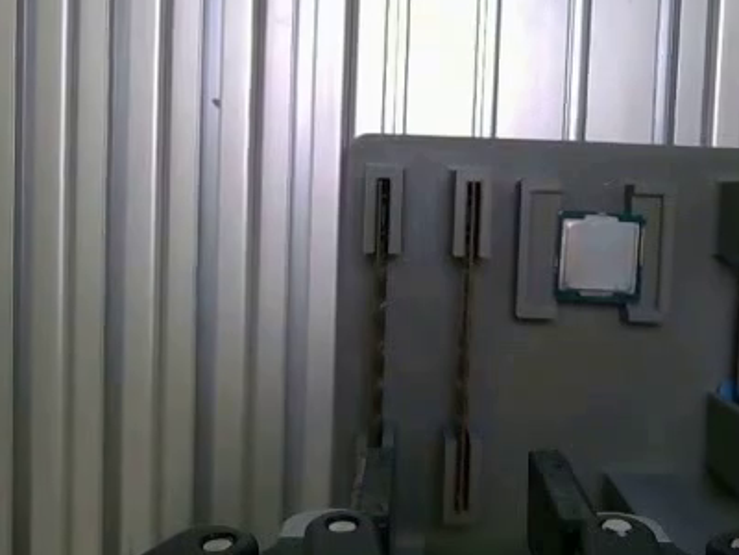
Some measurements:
Input: What's the distance from my viewpoint to the spot at <207, 165>? Reply in plain English.
Output: The distance from the camera to the spot at <207, 165> is 319 mm.
Input: Depth reading at the spot at <684, 424>? Reply in plain English.
Output: The depth at the spot at <684, 424> is 314 mm.
Input: What's the camera's distance to the spot at <252, 52>? Reply in plain English.
Output: From where the picture was taken, the spot at <252, 52> is about 313 mm away.
Input: Distance between the spot at <170, 235> and the spot at <200, 87> please
Reply in plain English.
Output: The segment joining the spot at <170, 235> and the spot at <200, 87> has a length of 65 mm.
